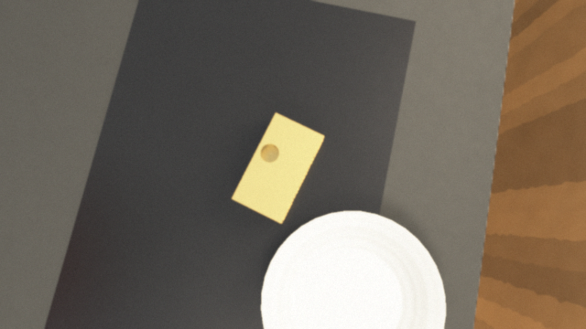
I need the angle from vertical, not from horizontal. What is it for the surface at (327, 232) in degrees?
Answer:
64 deg
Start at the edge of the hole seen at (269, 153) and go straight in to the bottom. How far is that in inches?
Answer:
0.8 in
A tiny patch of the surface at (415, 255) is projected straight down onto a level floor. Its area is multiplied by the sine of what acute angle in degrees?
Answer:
63 deg
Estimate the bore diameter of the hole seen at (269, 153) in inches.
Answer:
1.0 in
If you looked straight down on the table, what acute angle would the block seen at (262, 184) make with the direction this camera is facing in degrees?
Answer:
31 deg
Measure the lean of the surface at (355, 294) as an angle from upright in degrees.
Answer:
90 deg
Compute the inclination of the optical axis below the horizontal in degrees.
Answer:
82 deg
